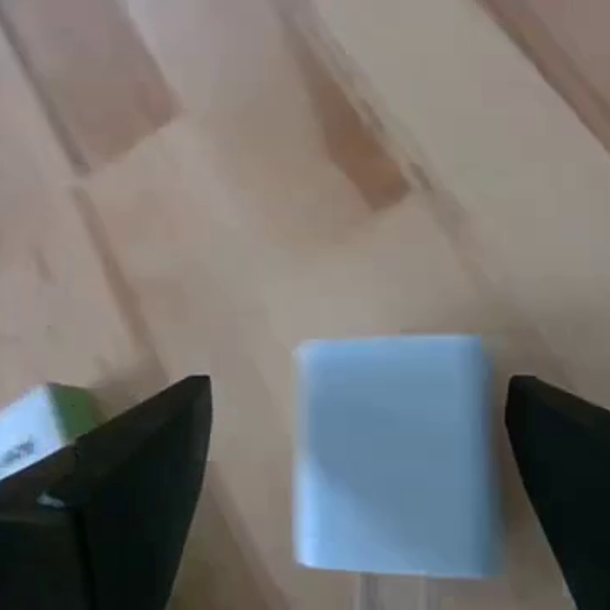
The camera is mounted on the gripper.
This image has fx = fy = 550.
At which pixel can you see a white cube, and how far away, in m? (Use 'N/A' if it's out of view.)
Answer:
column 390, row 449, 0.103 m
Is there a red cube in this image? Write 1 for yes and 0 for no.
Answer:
0
